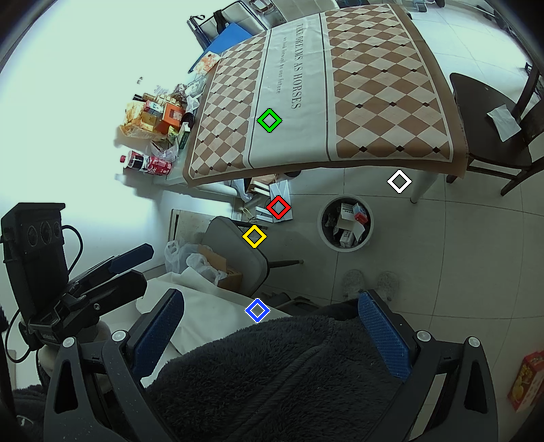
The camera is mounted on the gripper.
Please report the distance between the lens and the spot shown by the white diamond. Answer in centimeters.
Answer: 87.9
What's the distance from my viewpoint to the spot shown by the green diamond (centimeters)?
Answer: 51.7
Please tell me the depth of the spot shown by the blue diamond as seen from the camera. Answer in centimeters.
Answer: 73.2
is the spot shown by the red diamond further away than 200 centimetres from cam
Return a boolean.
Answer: False
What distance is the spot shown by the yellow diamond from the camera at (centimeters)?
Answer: 133.9
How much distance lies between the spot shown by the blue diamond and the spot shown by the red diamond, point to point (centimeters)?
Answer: 66.0
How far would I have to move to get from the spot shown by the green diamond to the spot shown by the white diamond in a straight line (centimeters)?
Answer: 73.9
